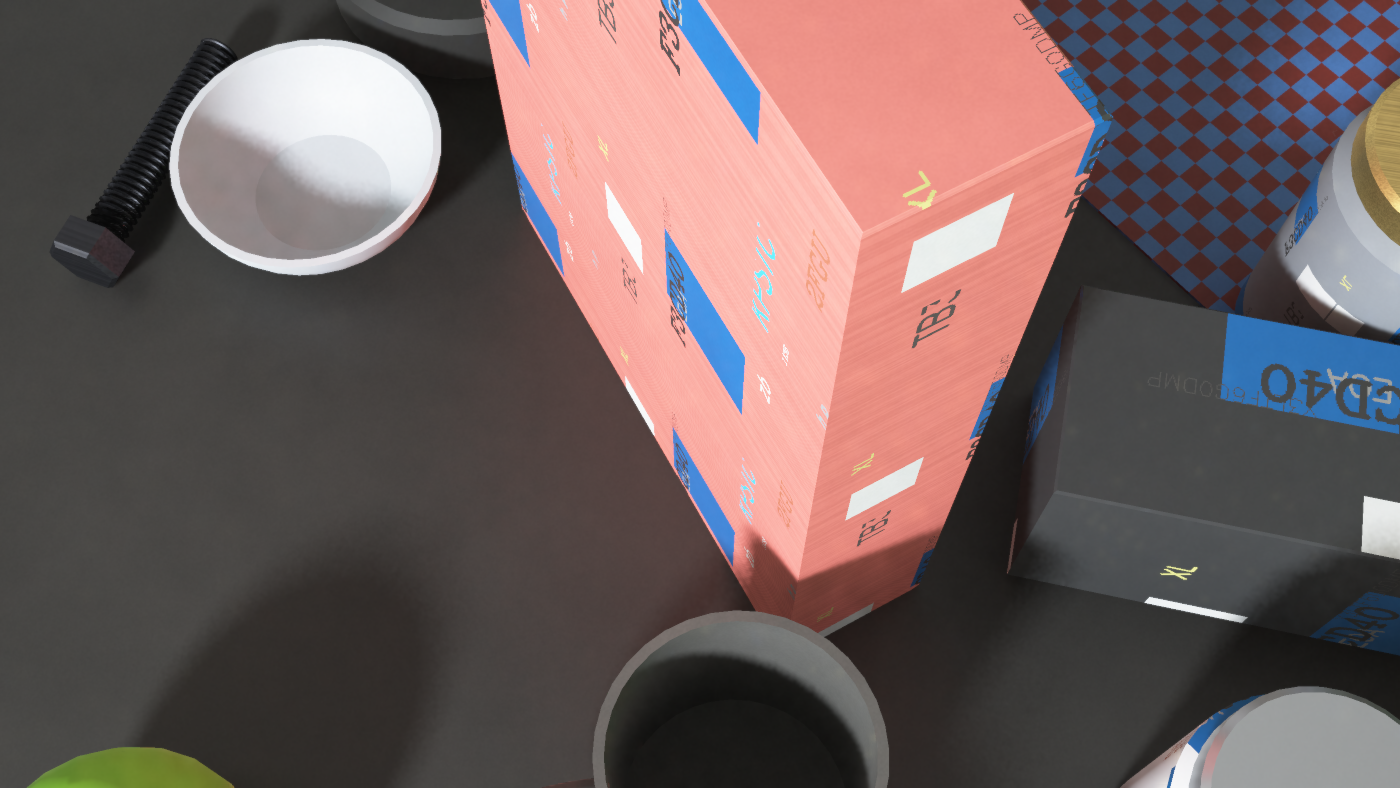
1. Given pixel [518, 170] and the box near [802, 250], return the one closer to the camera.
box near [802, 250]
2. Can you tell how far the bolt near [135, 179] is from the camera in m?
0.57
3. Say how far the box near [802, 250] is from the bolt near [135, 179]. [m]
0.36
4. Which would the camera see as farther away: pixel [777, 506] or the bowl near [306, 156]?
bowl near [306, 156]
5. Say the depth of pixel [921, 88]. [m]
0.28
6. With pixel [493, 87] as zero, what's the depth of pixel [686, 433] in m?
-0.12
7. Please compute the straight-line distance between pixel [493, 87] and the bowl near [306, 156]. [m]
0.08
